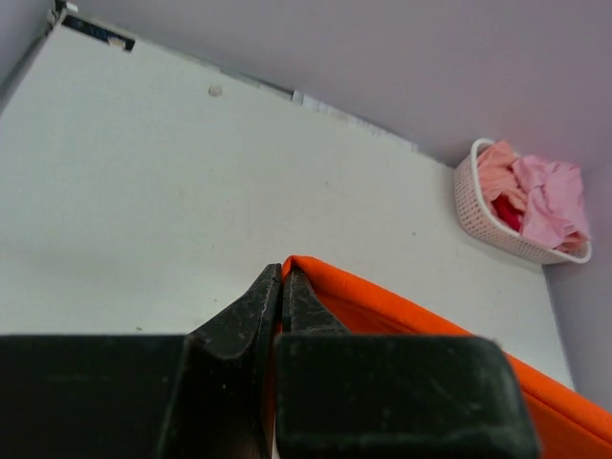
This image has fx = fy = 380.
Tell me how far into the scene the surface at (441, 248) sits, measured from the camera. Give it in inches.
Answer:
approximately 30.4in
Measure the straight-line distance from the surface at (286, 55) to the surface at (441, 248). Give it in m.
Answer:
approximately 0.493m
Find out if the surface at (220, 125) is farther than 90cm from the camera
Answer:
no
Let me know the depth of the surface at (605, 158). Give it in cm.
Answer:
approximately 86.6cm
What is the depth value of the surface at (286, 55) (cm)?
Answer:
approximately 72.3cm
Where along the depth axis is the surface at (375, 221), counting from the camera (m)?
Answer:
approximately 0.725m
